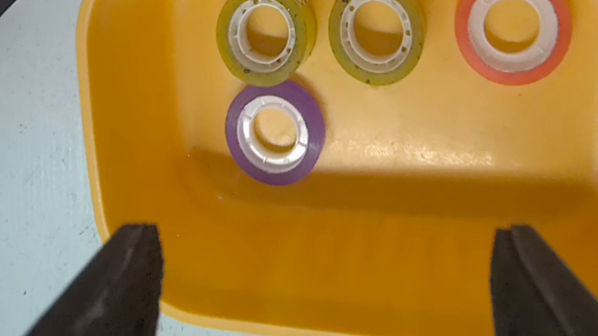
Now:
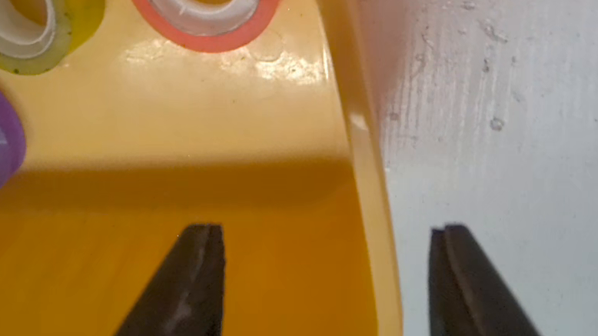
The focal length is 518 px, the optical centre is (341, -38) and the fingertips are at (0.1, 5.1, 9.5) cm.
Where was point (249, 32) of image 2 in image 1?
[539, 74]
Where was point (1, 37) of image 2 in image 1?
[359, 56]
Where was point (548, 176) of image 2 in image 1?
out of view
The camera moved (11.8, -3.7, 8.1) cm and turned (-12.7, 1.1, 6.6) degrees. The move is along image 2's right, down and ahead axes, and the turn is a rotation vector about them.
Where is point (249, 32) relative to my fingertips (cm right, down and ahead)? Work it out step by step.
Same point in image 1: (539, 74)
Lens distortion: small
Corrected for the turn = (539, 74) rotated by (12.7, -1.1, -6.6) degrees = (529, -65)
Shift in x = 529 - 249 = 280 px
Pixels from centre = 529 - 341 = 188 px
Depth = (focal length * move right - pixels from centre * move ahead) / shift = (518 * 11.8 - 188 * 8.1) / 280 = (6112.4 - 1522.8) / 280 = 4589.6 / 280 = 16.4 cm
Right of the camera = (x - centre x) * depth / focal length = (249 - 341) * 16.4 / 518 = -2.9 cm
Down from the camera = (y - centre y) * depth / focal length = (32 - (-38)) * 16.4 / 518 = 2.2 cm
Offset = (right, down, depth) - fingertips = (-2.9, 2.2, 16.4) - (0.1, 5.1, 9.5) = (-3.0, -2.9, 6.9) cm
Between the fingers? no
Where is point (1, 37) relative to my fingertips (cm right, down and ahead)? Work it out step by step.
Same point in image 1: (359, 56)
Lens distortion: small
Corrected for the turn = (359, 56) rotated by (12.7, -1.1, -6.6) degrees = (353, -62)
Shift in x = 353 - 1 = 352 px
Pixels from centre = 353 - 341 = 12 px
Depth = (focal length * move right - pixels from centre * move ahead) / shift = (518 * 11.8 - 12 * 8.1) / 352 = (6112.4 - 97.2) / 352 = 6015.2 / 352 = 17.1 cm
Right of the camera: about -11.3 cm
Down from the camera: about 2.3 cm
Offset = (right, down, depth) - fingertips = (-11.3, 2.3, 17.1) - (0.1, 5.1, 9.5) = (-11.4, -2.8, 7.6) cm
Between the fingers? no
